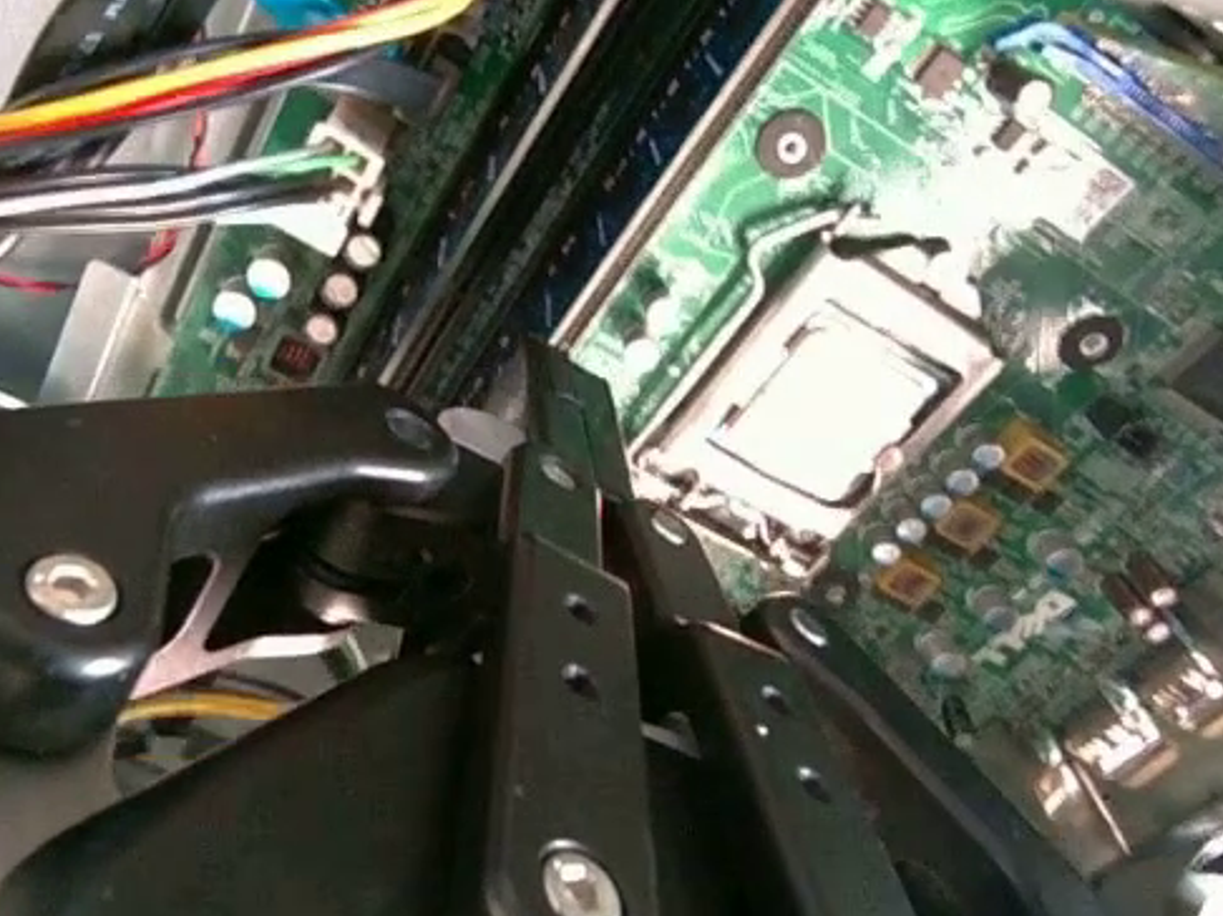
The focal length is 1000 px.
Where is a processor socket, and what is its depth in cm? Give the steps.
Position in the image: (821, 391)
Edges: (701, 512), (924, 290)
Size in pixels = √((924 - 701)² + (512 - 290)²) = 315 px
Actual size ≈ 6.2 cm
Depth = focal length · actual size / size in pixels = 1000 · 6.2 / 315 = 19.7 cm
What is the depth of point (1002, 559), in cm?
22.2
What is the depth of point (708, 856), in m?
0.082
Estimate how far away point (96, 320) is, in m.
0.203
